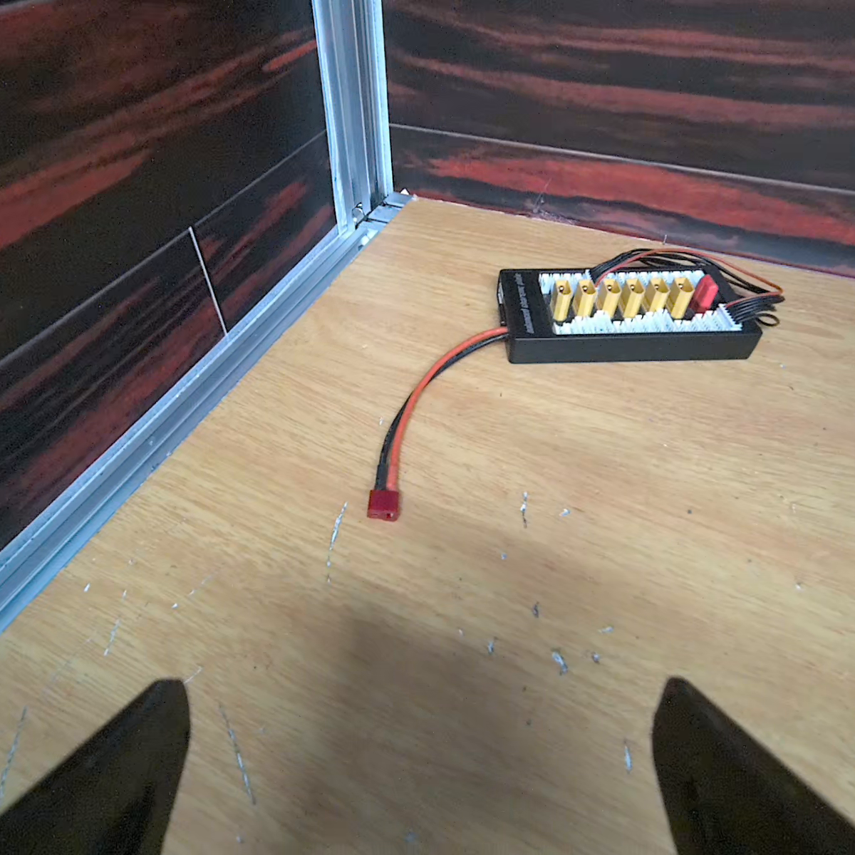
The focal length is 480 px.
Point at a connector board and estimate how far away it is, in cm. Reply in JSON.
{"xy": [652, 315], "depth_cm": 27.8}
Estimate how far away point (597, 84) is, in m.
0.340
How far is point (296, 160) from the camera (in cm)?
39.4
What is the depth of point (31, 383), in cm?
25.0
